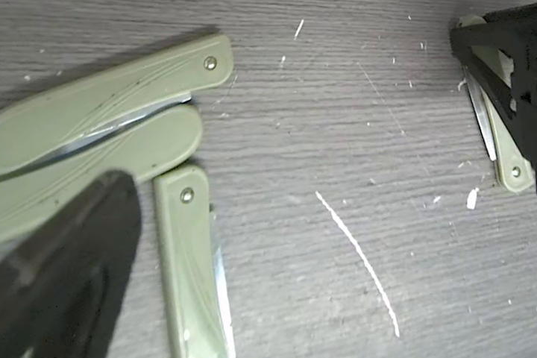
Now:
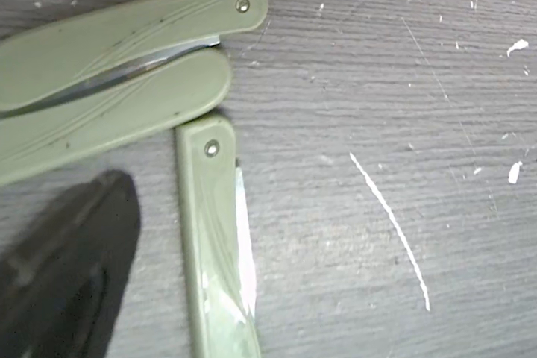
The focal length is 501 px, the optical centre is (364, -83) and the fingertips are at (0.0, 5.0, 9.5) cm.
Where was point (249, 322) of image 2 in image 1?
out of view
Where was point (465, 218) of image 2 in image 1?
[428, 245]
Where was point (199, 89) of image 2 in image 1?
[174, 142]
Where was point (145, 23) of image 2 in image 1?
[123, 86]
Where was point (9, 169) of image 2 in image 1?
[4, 228]
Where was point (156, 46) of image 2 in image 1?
[134, 106]
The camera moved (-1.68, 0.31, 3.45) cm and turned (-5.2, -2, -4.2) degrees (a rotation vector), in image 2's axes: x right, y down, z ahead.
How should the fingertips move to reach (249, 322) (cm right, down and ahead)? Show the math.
Same point in image 1: out of view, so can't triangulate
Estimated depth ≈ 19.0 cm
Right of the camera ≈ -4.4 cm
Down from the camera ≈ 14.5 cm
Offset = (right, down, depth) − fingertips = (-4.4, 14.5, 19.0) − (0.0, 5.0, 9.5) = (-4.4, 9.5, 9.5) cm
Between the fingers? no
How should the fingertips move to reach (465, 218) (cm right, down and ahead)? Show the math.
Same point in image 1: (428, 245)
Lens distortion: small
Without the rotation = (428, 245) rotated by (5.2, 2, 4.2) degrees = (421, 189)
Disparity in x = 421 − 465 = -44 px
Pixels from centre = 421 − 364 = 57 px
Depth = (focal length × move right − pixels from centre × move ahead) ÷ disparity = (501 × (-1.68) − 57 × 3.45) ÷ (-44) = (-841.68 − 196.65) ÷ (-44) = -1038.33 ÷ (-44) = 23.6 cm
Right of the camera ≈ 4.7 cm
Down from the camera ≈ 13.3 cm
Offset = (right, down, depth) − fingertips = (4.7, 13.3, 23.6) − (0.0, 5.0, 9.5) = (4.7, 8.3, 14.1) cm
Between the fingers? no
